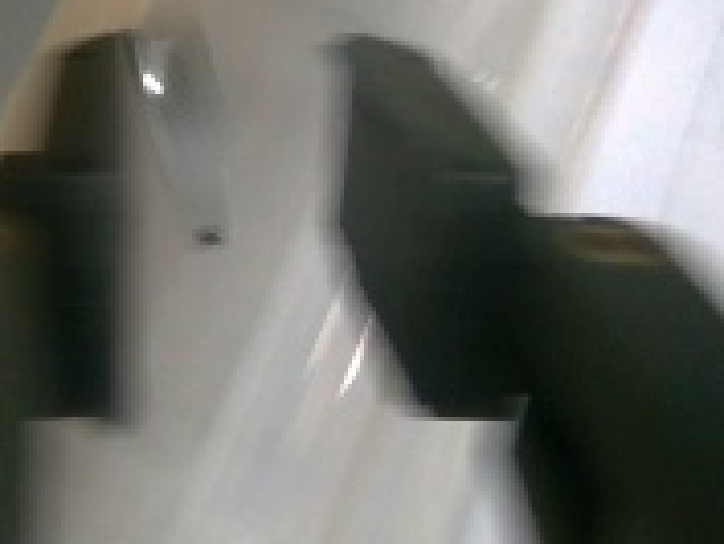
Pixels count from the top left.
Which one is deeper in the image, pixel <460, 132> or pixel <615, 374>?

Probably pixel <460, 132>.

Give me the depth of pixel <349, 484>.

About 20.3 cm.

Estimate the camera's range to pixel <705, 59>.

Roughly 22.8 cm from the viewpoint.

From the camera, how far is pixel <631, 161>?

I'd say 22.1 cm.

Pixel <112, 525> is less than 40 cm from camera, true? Return a boolean.

True

Give me the depth of pixel <194, 214>.

That's 20.7 cm.

